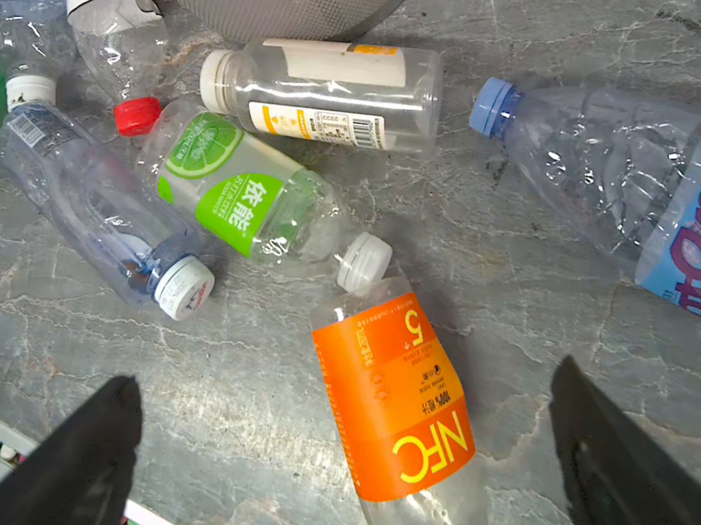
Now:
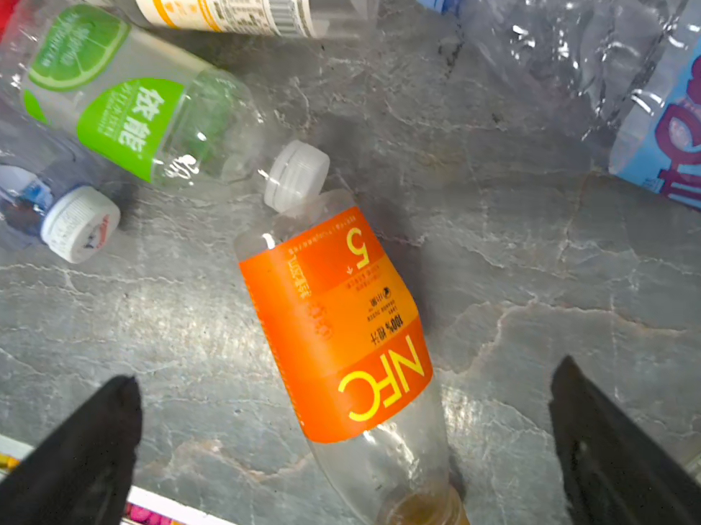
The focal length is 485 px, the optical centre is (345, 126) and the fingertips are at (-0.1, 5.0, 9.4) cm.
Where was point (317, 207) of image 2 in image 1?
[381, 289]
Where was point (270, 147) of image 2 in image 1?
[344, 236]
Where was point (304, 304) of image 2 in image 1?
[367, 371]
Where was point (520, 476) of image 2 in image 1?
out of view
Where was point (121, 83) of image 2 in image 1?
[235, 176]
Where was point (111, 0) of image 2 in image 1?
[228, 110]
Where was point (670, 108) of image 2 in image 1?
[682, 230]
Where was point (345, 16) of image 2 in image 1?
[410, 134]
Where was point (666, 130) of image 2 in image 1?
[680, 249]
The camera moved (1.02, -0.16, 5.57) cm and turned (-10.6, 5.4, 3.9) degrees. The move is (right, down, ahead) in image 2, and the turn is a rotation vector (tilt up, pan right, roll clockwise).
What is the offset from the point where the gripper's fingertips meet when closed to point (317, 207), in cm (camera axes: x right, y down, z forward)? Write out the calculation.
Match in image 1: (381, 289)
Lens distortion: small
Corrected for the turn = (381, 289) rotated by (10.6, -5.4, -3.9) degrees = (342, 192)
Shift in x = 342 - 317 = 25 px
Pixels from centre = 342 - 345 = -3 px
Depth = (focal length * move right - pixels from centre * move ahead) / shift = (485 * 1.02 - (-3) * 5.57) / 25 = (494.7 - (-16.71)) / 25 = 511.41 / 25 = 20.5 cm
Right of the camera: about -1.2 cm
Down from the camera: about 3.2 cm
From the fingertips = (right, down, depth) - fingertips = (-1.2, 3.2, 20.5) - (-0.1, 5.0, 9.4) = (-1.1, -1.8, 11.1) cm
Would the fingertips close on that exact spot? no
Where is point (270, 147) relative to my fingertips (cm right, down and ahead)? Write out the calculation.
Match in image 1: (344, 236)
Lens distortion: small
Corrected for the turn = (344, 236) rotated by (10.6, -5.4, -3.9) degrees = (303, 146)
Shift in x = 303 - 270 = 33 px
Pixels from centre = 303 - 345 = -42 px
Depth = (focal length * move right - pixels from centre * move ahead) / shift = (485 * 1.02 - (-42) * 5.57) / 33 = (494.7 - (-233.94)) / 33 = 728.64 / 33 = 22.1 cm
Right of the camera = (x - centre x) * depth / focal length = (270 - 345) * 22.1 / 485 = -3.4 cm
Down from the camera = (y - centre y) * depth / focal length = (147 - 126) * 22.1 / 485 = 1.0 cm
From the fingertips = (right, down, depth) - fingertips = (-3.4, 1.0, 22.1) - (-0.1, 5.0, 9.4) = (-3.3, -4.0, 12.7) cm
Would the fingertips close on that exact spot? no
